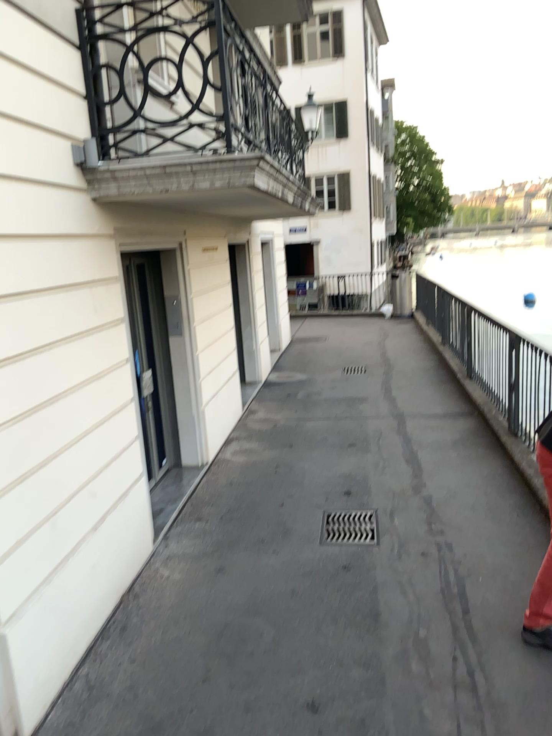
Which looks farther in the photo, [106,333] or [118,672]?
[106,333]

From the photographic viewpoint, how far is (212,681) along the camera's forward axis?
302 centimetres

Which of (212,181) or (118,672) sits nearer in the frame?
(118,672)

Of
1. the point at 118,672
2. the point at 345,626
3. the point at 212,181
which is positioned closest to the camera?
the point at 118,672

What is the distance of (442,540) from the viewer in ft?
13.9

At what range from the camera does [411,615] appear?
344 cm

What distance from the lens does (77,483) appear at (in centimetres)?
335

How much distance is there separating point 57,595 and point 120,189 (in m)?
2.27

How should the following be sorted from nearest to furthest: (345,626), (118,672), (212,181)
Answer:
1. (118,672)
2. (345,626)
3. (212,181)

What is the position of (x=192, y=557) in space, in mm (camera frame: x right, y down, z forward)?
(-583, 1324, 4230)

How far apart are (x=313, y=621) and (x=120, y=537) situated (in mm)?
1323

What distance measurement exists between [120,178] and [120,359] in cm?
116

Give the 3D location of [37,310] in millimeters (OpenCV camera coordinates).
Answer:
(-1169, -270, 2988)

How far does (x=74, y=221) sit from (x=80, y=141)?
51cm

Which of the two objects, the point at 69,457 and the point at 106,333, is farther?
the point at 106,333

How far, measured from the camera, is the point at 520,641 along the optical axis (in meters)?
3.14

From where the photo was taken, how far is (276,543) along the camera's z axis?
14.3 feet

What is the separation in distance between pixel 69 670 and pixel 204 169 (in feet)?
9.30

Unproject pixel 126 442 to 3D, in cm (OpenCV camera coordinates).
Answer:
(-100, 51, 408)

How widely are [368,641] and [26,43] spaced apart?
3.50 m

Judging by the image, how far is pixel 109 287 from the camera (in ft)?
12.9

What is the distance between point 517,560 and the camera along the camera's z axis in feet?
12.9

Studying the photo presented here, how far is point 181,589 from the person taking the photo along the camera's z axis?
3.86 metres
